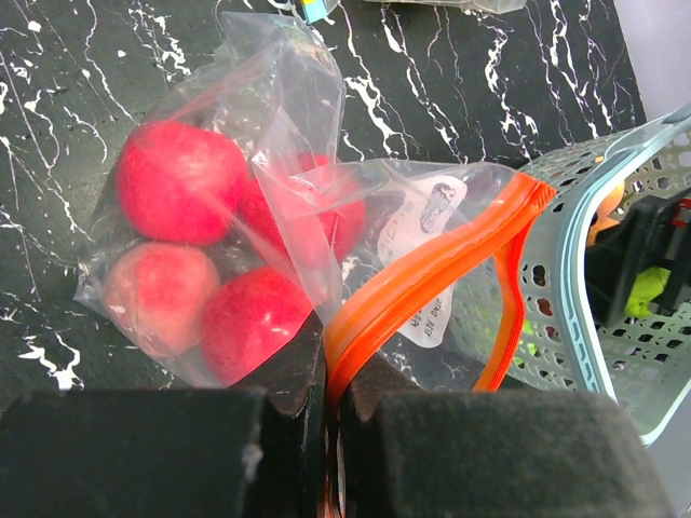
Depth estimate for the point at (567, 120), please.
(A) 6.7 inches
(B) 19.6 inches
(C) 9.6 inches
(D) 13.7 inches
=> B
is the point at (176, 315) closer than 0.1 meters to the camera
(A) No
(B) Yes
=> A
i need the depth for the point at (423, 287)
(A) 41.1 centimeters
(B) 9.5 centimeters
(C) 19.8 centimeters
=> B
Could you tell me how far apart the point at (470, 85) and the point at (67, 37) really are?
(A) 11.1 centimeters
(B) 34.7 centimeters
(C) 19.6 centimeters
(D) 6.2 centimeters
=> B
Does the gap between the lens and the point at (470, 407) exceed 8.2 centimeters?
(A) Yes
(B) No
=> B
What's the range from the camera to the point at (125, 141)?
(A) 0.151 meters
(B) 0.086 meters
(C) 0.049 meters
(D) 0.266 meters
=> D
